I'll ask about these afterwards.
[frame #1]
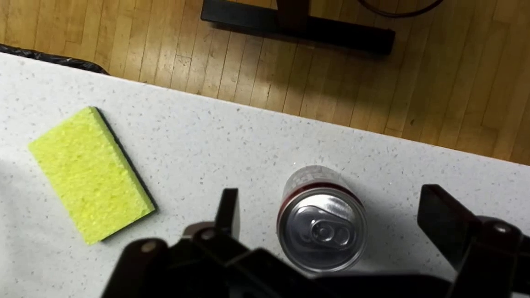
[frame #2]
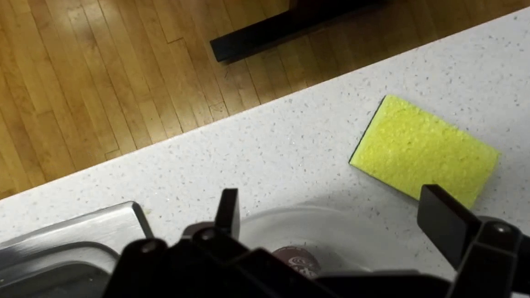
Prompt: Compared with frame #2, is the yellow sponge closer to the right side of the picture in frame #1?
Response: no

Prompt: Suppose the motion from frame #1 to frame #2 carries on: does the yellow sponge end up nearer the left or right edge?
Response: right

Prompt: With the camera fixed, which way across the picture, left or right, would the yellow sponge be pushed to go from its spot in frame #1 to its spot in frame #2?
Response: right

